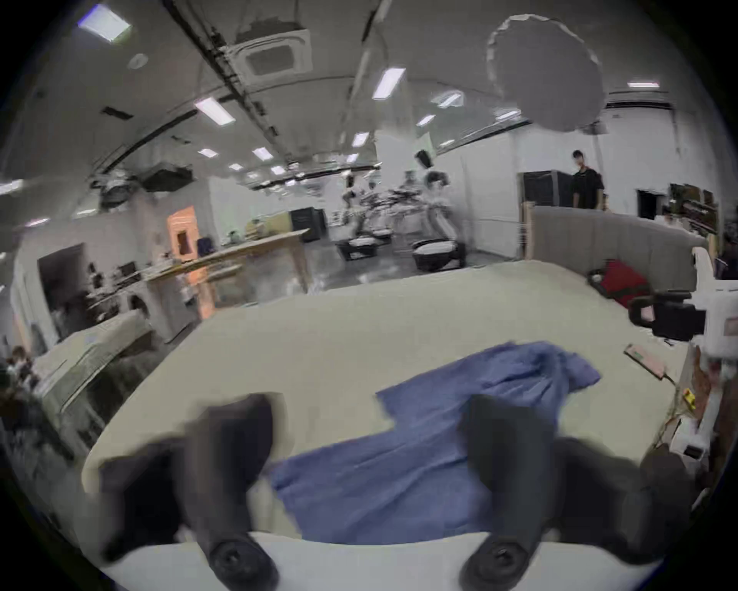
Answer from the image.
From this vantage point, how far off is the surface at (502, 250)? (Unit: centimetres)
269 centimetres
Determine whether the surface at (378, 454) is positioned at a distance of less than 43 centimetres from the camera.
yes
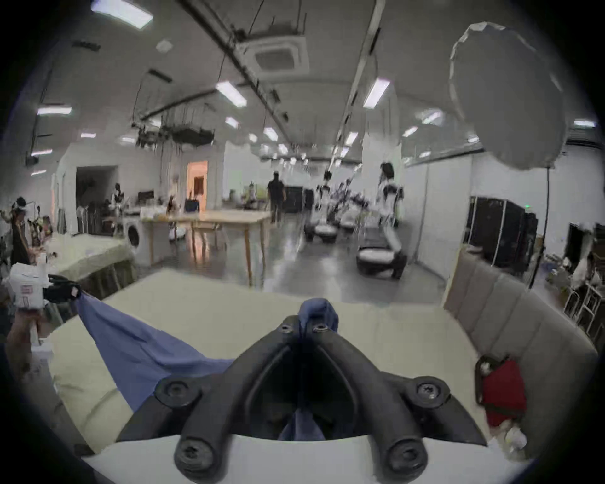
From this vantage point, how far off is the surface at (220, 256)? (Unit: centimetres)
288 centimetres
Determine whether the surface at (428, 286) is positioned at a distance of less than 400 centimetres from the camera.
yes
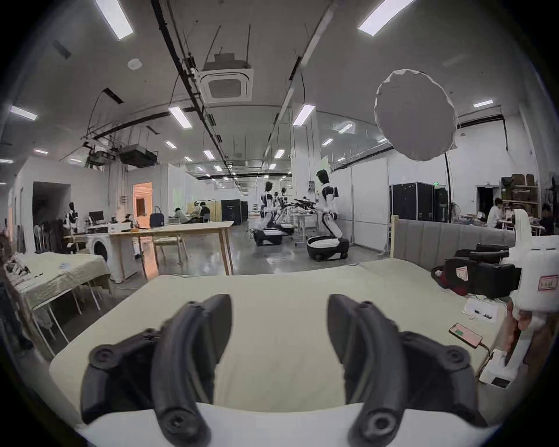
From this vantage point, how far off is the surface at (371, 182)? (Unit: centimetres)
281 centimetres
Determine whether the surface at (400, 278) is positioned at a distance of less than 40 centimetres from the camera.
no
